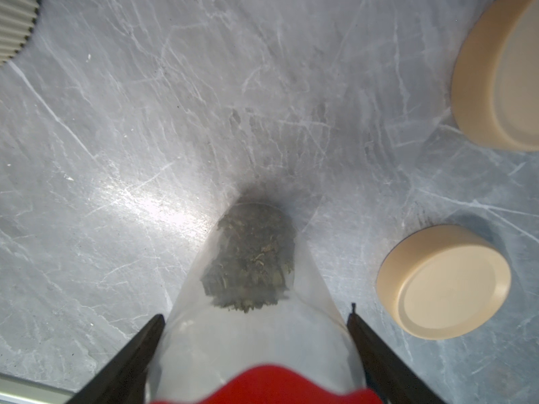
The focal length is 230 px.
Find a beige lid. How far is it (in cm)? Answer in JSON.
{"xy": [443, 276], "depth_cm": 15.4}
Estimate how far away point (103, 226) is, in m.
0.157
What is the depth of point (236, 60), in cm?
12.5
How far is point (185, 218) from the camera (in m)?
0.157
